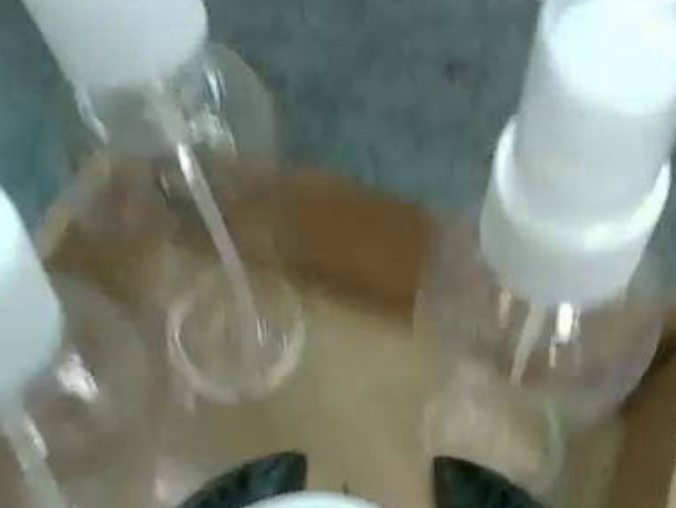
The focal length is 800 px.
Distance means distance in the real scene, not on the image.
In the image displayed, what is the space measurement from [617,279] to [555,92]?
0.111 ft

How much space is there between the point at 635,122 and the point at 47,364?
76mm

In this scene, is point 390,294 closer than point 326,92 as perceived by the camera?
Yes

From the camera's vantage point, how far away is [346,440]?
7.96 inches

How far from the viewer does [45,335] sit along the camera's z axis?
0.102 m

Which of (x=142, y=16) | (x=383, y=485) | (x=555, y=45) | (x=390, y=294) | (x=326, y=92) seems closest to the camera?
(x=555, y=45)

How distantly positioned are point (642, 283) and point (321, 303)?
0.380ft

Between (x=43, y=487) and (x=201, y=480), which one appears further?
(x=201, y=480)

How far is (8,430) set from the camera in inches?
4.28

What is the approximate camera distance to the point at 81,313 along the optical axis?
118 millimetres

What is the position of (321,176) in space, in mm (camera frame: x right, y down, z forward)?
(-4, -18, 194)

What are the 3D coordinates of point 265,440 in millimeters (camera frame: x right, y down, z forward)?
(-18, 47, 203)

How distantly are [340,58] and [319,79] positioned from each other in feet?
0.036

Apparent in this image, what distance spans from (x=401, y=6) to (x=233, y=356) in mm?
133

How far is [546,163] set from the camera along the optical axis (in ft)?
0.294

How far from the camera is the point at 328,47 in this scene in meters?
0.265

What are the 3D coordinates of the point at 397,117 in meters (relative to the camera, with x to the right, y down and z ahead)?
(0.019, -0.042, 0.251)

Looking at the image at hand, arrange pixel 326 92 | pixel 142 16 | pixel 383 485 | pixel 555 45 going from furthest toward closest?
1. pixel 326 92
2. pixel 383 485
3. pixel 142 16
4. pixel 555 45

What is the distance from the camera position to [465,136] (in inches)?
9.72

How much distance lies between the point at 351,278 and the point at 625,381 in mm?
104

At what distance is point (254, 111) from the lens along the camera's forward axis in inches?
5.61

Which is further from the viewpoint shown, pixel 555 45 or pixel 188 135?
pixel 188 135

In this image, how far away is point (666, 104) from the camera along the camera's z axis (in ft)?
0.260
